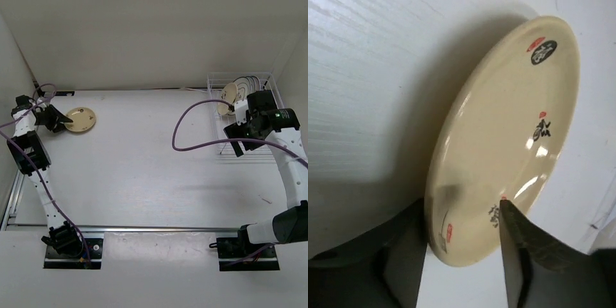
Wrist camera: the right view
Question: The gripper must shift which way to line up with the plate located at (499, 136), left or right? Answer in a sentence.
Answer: In the photo, the plate located at (499, 136) is found to the right of the gripper.

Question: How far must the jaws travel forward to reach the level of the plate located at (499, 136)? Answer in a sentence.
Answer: In the pointing direction, the distance still to close between the jaws and the plate located at (499, 136) is 4.7 cm.

